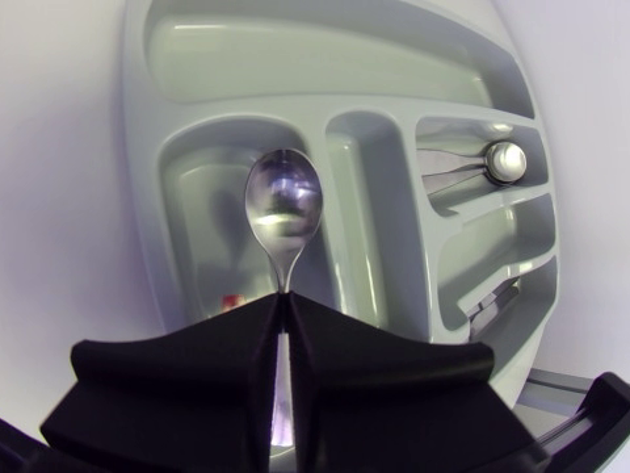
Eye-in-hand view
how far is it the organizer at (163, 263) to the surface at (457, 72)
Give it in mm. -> roughly 304 mm
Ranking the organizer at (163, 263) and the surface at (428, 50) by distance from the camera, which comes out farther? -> the surface at (428, 50)
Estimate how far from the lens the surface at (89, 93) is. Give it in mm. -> roughly 100 mm
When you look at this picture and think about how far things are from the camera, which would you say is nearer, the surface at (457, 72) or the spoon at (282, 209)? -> the spoon at (282, 209)
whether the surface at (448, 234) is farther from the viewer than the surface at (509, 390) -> nope
